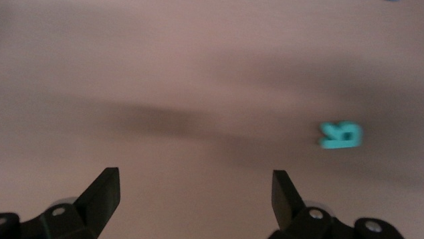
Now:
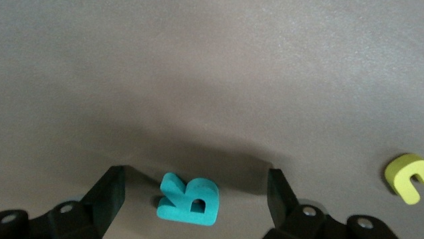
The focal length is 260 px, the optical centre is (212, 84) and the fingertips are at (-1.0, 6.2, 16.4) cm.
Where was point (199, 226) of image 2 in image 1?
[351, 148]
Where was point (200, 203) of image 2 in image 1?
[348, 134]
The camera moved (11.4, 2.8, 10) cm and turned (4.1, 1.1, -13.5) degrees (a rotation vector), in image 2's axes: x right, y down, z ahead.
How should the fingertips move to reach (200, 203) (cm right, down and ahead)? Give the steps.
Match in image 1: (348, 134)
Lens distortion: small
With the camera's turn undone = (348, 134) rotated by (-4.1, -1.1, 13.5) degrees = (327, 183)
Parallax in x = 327 - 200 = 127 px
Pixels from centre = 327 - 212 = 115 px
Depth = (focal length × move right - pixels from centre × move ahead) / parallax = (260 × 11.4 - 115 × 10) / 127 = (2964 - 1150) / 127 = 1814 / 127 = 14.3 cm
Right of the camera = (x - centre x) × depth / focal length = (200 - 212) × 14.3 / 260 = -0.7 cm
Down from the camera = (y - centre y) × depth / focal length = (203 - 84) × 14.3 / 260 = 6.5 cm
From the fingertips = (right, down, depth) - fingertips = (-0.7, 6.5, 14.3) - (-1.0, 6.2, 16.4) = (0.3, 0.3, -2.1) cm
If I closed now, would that point be between the fingertips? yes
